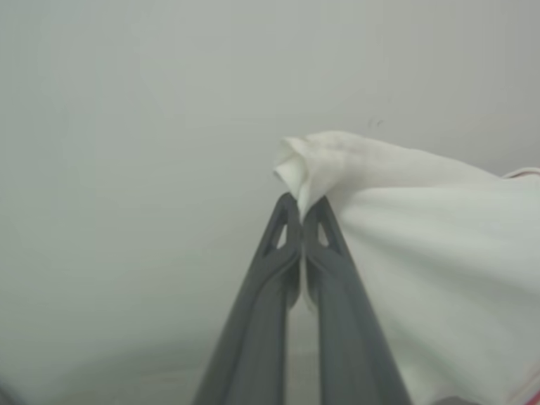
What depth does the camera see the spot at pixel 43,369 at?
65.3 cm
Checking: how far is the spot at pixel 140,266 from my camera right now?
54.5 cm
Depth to the spot at pixel 68,254, please.
54.3 cm
Say the depth of the spot at pixel 160,228.
51.1 cm
Distance, the spot at pixel 43,369 to the spot at pixel 68,254?
25.8 cm
need distance the spot at pixel 167,196 to the spot at pixel 120,232
9.3 cm
Could you estimate how far the spot at pixel 167,196 is from the camera?
48.7 cm
